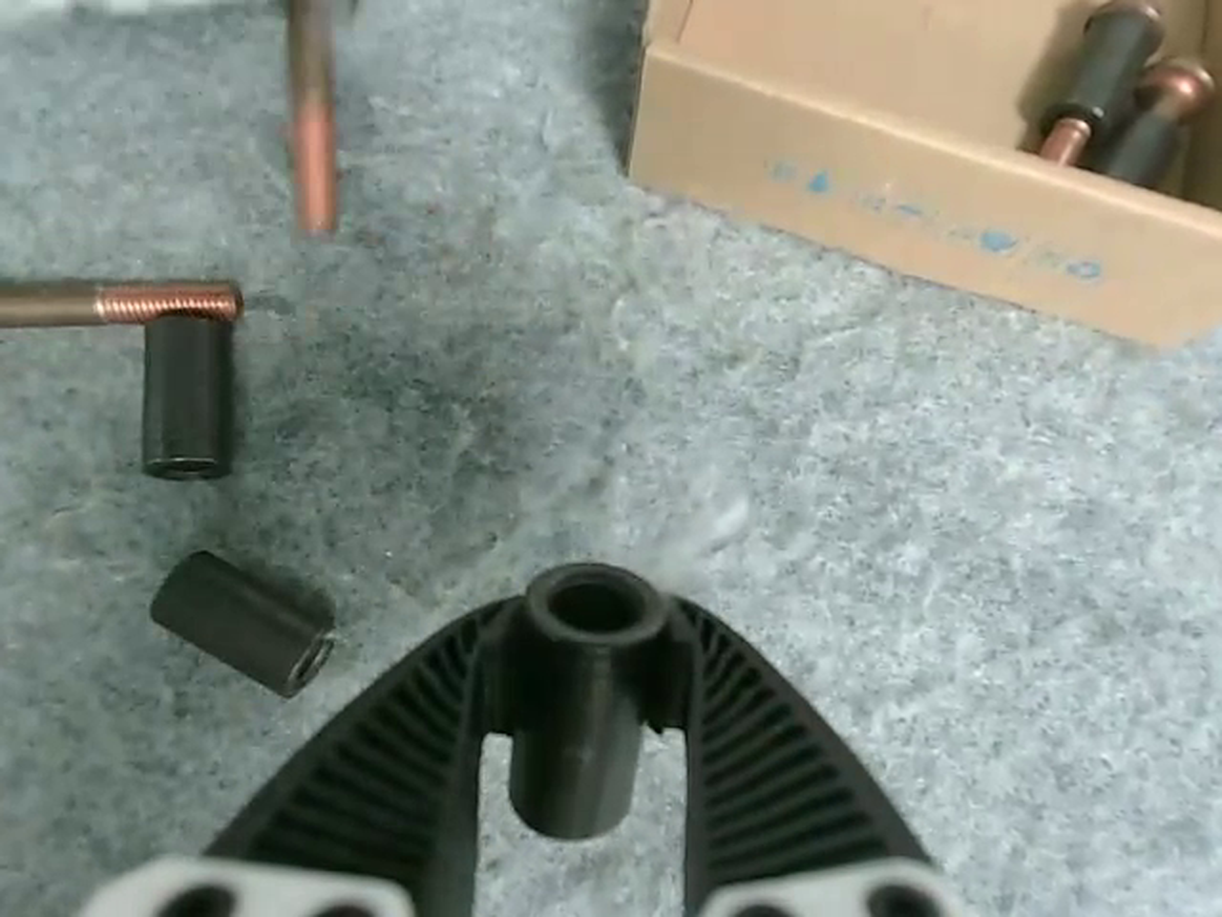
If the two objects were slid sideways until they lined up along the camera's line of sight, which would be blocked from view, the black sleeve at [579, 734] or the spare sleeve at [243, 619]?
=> The spare sleeve
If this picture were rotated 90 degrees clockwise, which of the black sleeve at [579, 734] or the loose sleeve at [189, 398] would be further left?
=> The black sleeve
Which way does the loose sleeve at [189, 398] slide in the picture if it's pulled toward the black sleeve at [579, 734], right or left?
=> Right
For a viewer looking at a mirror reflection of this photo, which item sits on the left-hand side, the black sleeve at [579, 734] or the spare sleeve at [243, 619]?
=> The black sleeve
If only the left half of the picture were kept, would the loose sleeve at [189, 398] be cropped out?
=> No
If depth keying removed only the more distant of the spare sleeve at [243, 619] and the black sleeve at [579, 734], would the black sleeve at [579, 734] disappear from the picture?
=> No
